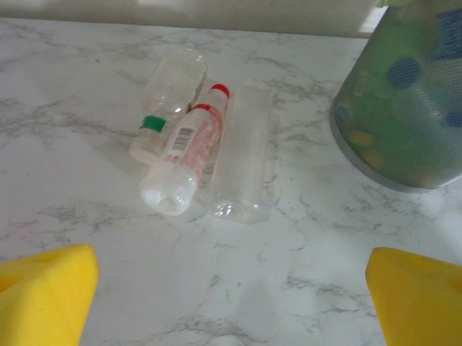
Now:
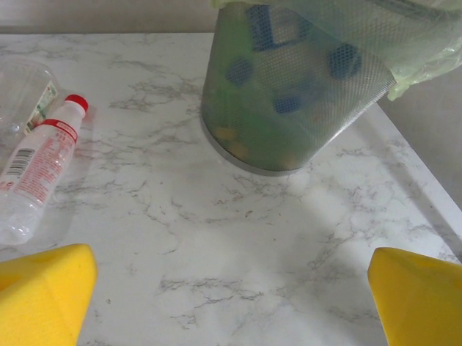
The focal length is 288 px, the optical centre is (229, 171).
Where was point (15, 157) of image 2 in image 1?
[178, 135]
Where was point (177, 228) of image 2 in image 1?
[304, 227]
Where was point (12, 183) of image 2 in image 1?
[178, 157]
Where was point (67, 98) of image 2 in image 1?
[213, 87]
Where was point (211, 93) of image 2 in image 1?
[357, 95]
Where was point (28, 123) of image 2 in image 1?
[187, 105]
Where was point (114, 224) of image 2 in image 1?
[246, 211]
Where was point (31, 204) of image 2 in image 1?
[190, 178]
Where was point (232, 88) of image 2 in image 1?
[391, 91]
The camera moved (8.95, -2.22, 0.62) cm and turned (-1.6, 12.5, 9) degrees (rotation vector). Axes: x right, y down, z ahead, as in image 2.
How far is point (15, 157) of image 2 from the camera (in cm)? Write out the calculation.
In image 1: (178, 135)
Lens distortion: small
Corrected for the turn = (178, 135) rotated by (1.6, -12.5, -9) degrees = (103, 138)
Parallax in x = 103 - 15 = 88 px
Pixels from centre = 103 - 229 = -126 px
Depth = (focal length * move right - pixels from centre * move ahead) / parallax = (288 * 8.95 - (-126) * 0.62) / 88 = (2577.6 - (-78.12)) / 88 = 2655.72 / 88 = 30.2 cm
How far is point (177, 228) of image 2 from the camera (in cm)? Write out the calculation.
In image 1: (304, 227)
Lens distortion: small
Corrected for the turn = (304, 227) rotated by (1.6, -12.5, -9) degrees = (246, 210)
Parallax in x = 246 - 177 = 69 px
Pixels from centre = 246 - 229 = 17 px
Depth = (focal length * move right - pixels from centre * move ahead) / parallax = (288 * 8.95 - 17 * 0.62) / 69 = (2577.6 - 10.54) / 69 = 2567.06 / 69 = 37.2 cm
